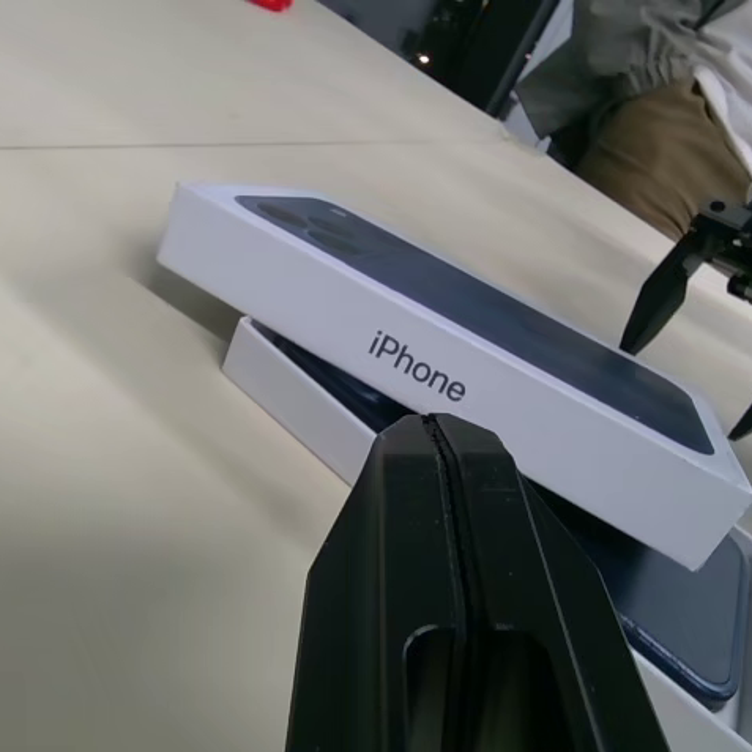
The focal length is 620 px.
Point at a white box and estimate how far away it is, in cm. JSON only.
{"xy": [642, 456], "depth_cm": 16.0}
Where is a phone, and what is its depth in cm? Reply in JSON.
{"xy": [688, 650], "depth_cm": 16.2}
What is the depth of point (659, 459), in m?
0.16
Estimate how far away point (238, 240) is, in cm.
18.7
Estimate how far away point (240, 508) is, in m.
0.17
